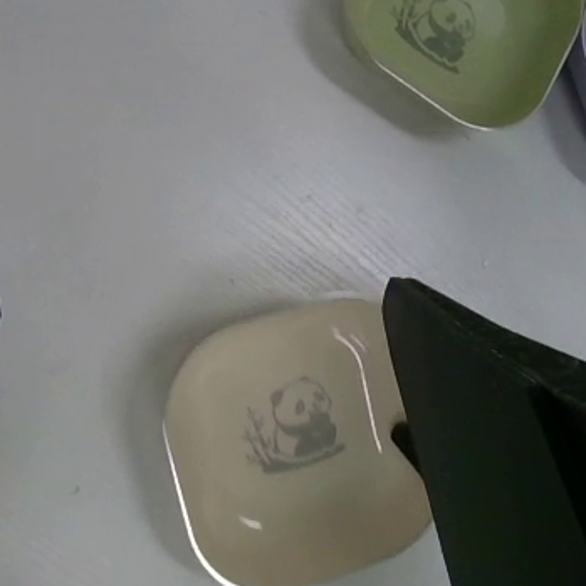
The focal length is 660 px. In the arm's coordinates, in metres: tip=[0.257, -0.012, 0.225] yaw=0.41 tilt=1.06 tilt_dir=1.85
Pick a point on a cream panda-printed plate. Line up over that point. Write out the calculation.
Cream panda-printed plate: at (299, 492)
Spot straight below the gripper: (115, 310)
Offset right in the image ~ 0.104 m
Offset up in the image ~ -0.102 m
Image right, in the arm's axes = (cos(yaw), sin(yaw)) = (cos(0.41), sin(0.41)) = (0.917, 0.399)
Image up, in the arm's axes = (-sin(yaw), cos(yaw)) = (-0.399, 0.917)
Move = offset right * image right + offset up * image up = 0.104 * (0.917, 0.399) + (-0.102) * (-0.399, 0.917) = (0.136, -0.052) m
New position = tip + move = (0.257, -0.012) + (0.136, -0.052) = (0.393, -0.064) m
Distance to move = sqrt(0.136**2 + (-0.052)**2) = 0.146 m
Already lined up (within 0.02 m)? 0.146 >= 0.02, so no
